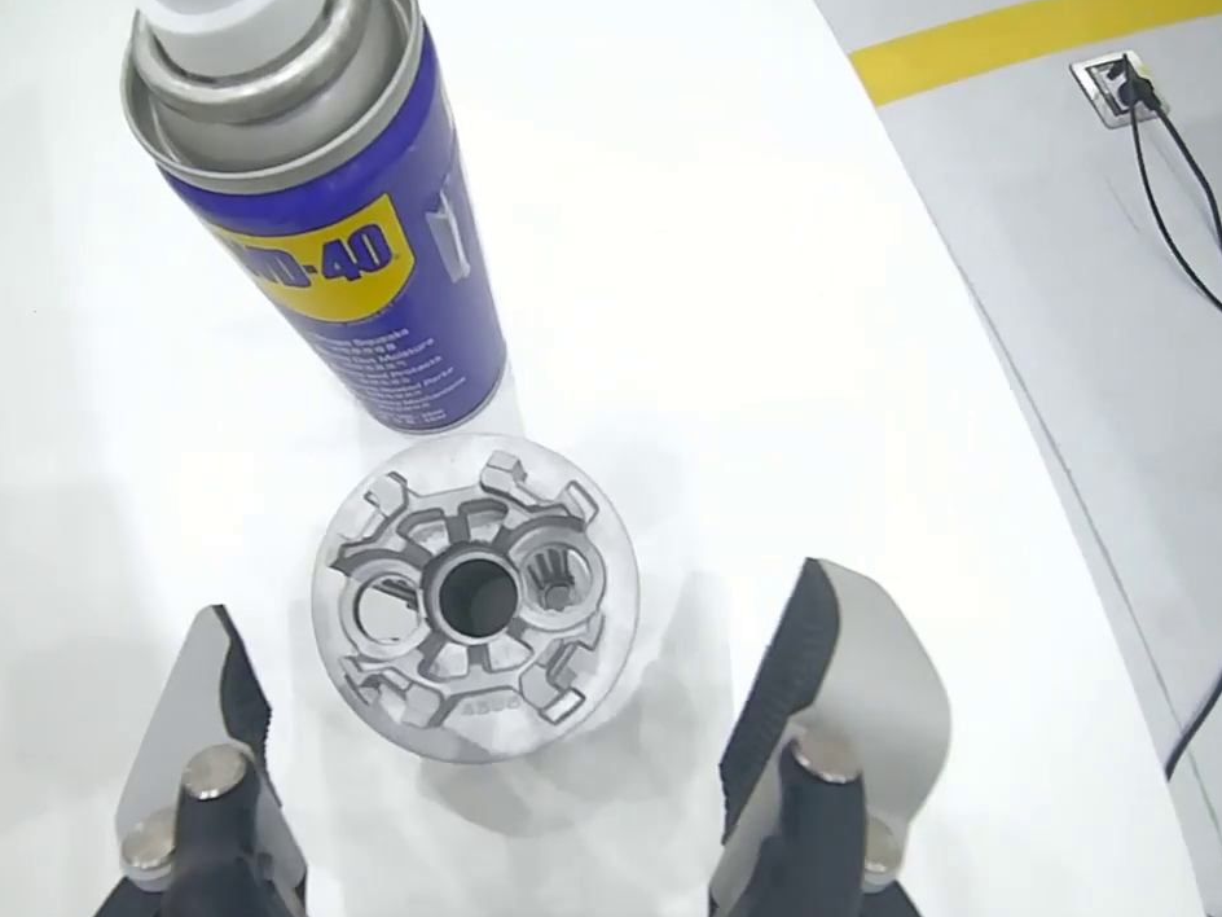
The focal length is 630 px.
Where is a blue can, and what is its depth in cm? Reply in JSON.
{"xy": [326, 163], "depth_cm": 8.2}
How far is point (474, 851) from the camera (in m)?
0.162
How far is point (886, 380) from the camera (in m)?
0.164
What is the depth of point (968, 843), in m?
0.150
